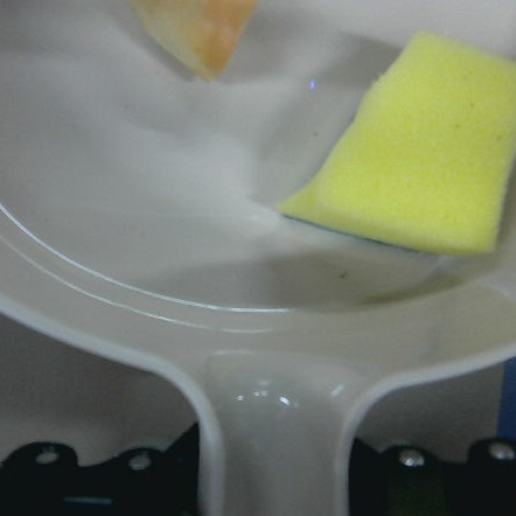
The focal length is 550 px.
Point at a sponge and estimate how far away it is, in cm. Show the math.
Pixel: (413, 178)
Edges: (383, 241), (437, 35)
Size in pixels = √((437 - 383)² + (241 - 35)²) = 213 px
Actual size ≈ 6.6 cm
Depth = focal length × actual size / size in pixels = 550 × 6.6 / 213 = 17.0 cm
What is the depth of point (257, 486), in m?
0.12
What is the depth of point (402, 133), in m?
0.17
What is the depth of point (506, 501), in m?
0.10
